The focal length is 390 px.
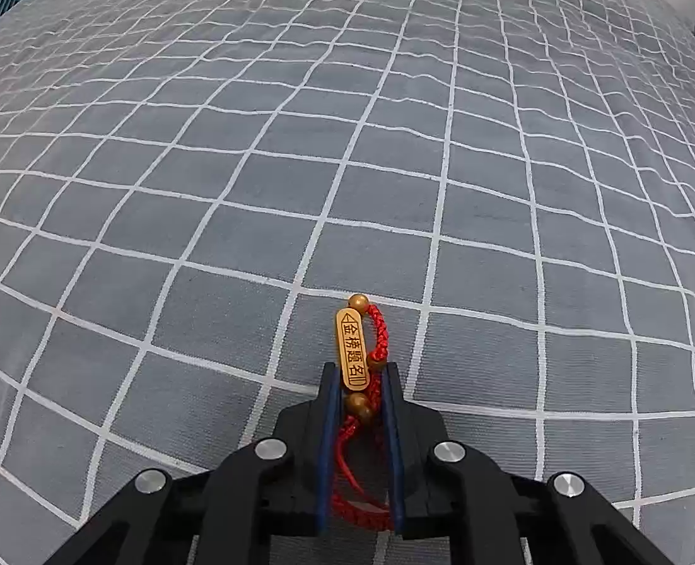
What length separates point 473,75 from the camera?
0.26m

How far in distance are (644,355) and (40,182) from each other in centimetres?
33.9

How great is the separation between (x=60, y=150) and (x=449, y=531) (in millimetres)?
279

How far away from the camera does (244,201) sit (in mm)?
172

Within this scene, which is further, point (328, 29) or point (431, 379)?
point (328, 29)

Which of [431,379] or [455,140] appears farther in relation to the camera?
[455,140]

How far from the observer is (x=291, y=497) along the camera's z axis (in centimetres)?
6.8

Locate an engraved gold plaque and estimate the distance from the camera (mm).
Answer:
(354, 353), 122 mm

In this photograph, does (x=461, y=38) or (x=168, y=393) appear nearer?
(x=168, y=393)

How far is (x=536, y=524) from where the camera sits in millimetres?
60

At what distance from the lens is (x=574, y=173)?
8.06 inches

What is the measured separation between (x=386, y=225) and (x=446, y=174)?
0.166 ft

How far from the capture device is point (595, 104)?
262 millimetres

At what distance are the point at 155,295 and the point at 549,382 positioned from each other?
0.16 meters

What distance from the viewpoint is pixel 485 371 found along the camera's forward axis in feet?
0.44

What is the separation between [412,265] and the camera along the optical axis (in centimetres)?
15.8

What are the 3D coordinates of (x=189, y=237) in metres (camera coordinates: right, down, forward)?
(-0.069, -0.020, 0.159)

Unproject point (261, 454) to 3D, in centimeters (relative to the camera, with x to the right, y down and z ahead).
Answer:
(-1.9, 3.7, 7.6)
